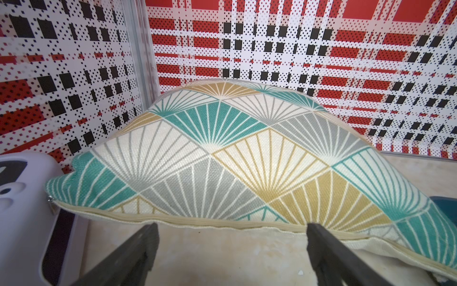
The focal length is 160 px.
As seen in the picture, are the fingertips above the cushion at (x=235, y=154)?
no
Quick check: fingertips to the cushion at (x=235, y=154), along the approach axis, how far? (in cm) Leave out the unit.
7.9
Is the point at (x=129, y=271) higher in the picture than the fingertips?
no
